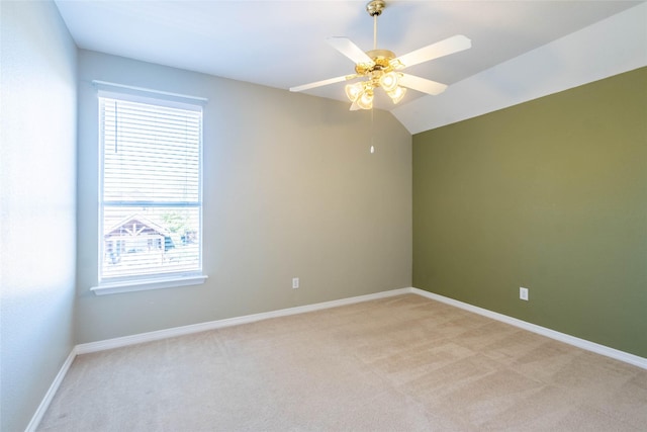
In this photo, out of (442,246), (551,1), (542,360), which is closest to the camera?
(551,1)

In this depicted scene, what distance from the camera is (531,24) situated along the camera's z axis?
88.6 inches

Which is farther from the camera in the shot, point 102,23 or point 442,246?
point 442,246

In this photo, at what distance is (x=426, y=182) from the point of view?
4281 millimetres

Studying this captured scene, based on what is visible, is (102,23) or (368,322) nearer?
(102,23)

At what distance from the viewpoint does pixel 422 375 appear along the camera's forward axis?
7.30 feet

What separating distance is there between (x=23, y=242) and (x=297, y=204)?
2.39 m

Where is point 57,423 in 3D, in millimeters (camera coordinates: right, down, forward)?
(-1536, 1195, 1726)

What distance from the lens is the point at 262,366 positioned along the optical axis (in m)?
2.35

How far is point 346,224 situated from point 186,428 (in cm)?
271

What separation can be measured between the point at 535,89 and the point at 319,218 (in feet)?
8.52

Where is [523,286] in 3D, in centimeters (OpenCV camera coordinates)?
(211, 75, 317)

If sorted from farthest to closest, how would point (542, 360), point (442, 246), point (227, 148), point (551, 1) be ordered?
point (442, 246), point (227, 148), point (542, 360), point (551, 1)

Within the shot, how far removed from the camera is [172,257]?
2.95 meters

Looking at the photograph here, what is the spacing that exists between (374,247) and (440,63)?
2.33 meters

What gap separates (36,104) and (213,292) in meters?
2.07

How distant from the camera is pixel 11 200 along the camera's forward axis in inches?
55.9

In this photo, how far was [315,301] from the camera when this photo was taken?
371cm

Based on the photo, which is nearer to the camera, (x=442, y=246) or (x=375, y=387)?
(x=375, y=387)

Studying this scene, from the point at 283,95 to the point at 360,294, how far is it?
270cm

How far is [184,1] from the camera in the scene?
200cm

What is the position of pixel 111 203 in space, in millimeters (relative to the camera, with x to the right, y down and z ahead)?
(-1898, -109, 2682)

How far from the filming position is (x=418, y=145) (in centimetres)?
440
